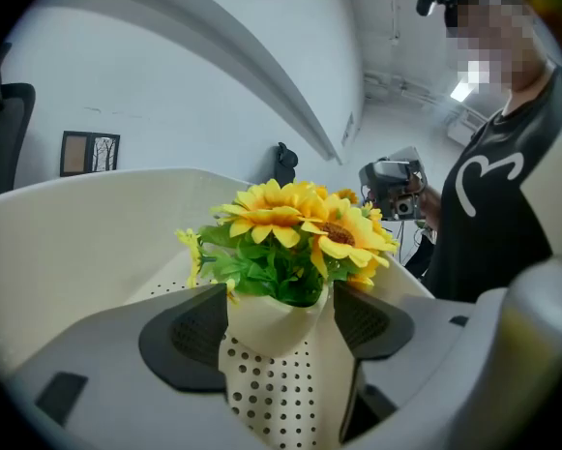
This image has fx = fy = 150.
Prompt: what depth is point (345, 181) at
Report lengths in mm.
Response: 2683mm

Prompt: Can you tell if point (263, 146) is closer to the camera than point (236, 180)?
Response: no

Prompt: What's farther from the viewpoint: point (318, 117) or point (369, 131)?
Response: point (369, 131)

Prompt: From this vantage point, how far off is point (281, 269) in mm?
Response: 106mm

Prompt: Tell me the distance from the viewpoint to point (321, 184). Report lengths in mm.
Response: 2417mm

